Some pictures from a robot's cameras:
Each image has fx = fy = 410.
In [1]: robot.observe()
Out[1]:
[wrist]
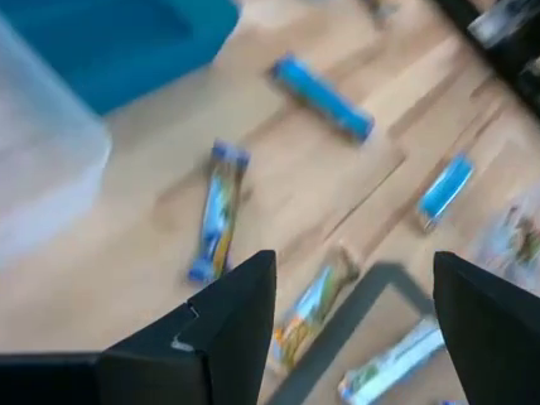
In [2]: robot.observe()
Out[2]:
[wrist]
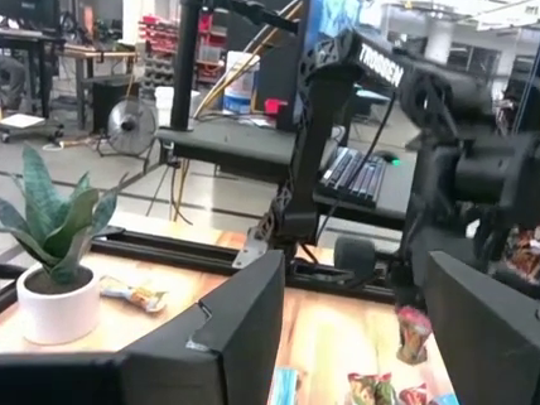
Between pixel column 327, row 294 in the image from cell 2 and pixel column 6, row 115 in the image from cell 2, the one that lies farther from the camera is pixel column 6, row 115 in the image from cell 2.
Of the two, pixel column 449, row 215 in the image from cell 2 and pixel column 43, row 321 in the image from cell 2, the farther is pixel column 43, row 321 in the image from cell 2.
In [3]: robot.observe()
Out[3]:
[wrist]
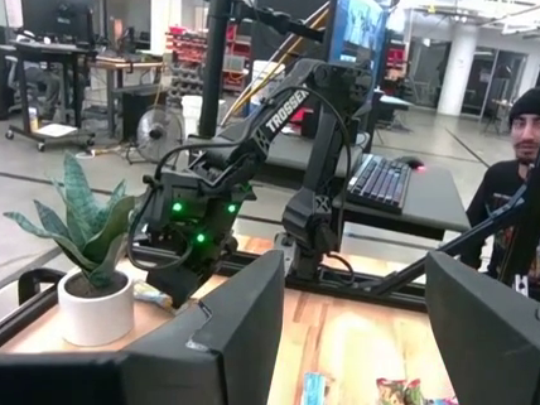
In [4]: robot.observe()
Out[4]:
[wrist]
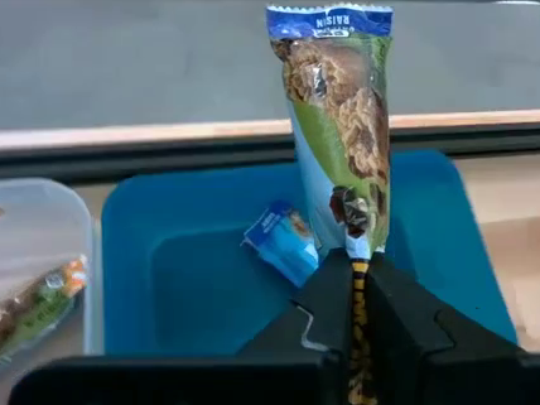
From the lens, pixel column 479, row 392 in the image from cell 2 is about 7.3cm away.
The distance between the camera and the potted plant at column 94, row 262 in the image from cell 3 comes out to 56.3cm.
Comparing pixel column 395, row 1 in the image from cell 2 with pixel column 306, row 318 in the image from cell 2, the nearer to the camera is pixel column 306, row 318 in the image from cell 2.
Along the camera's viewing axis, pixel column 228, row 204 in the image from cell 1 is 35.5cm out.
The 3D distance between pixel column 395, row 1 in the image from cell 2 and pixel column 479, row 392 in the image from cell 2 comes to 516.7cm.
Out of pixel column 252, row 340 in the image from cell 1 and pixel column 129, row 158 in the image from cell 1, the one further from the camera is pixel column 129, row 158 in the image from cell 1.
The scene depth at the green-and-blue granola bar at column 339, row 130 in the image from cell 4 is 10.1cm.
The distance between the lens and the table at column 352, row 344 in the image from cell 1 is 37.2cm.
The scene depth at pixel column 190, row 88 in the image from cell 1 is 41.4cm.
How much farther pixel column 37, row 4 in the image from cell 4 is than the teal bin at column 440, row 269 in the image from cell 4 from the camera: 115.1cm.
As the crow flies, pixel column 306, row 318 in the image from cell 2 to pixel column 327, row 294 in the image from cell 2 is 8.9cm.
